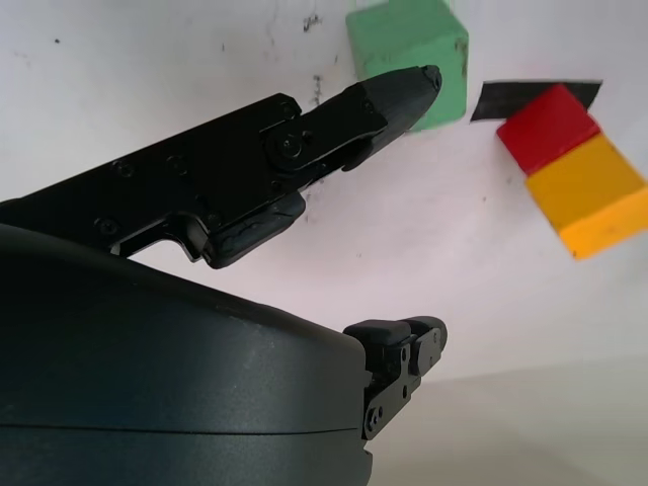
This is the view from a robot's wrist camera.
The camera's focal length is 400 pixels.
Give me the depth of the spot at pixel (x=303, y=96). Approx. 9.3 in
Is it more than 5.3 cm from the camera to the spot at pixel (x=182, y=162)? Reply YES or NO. YES
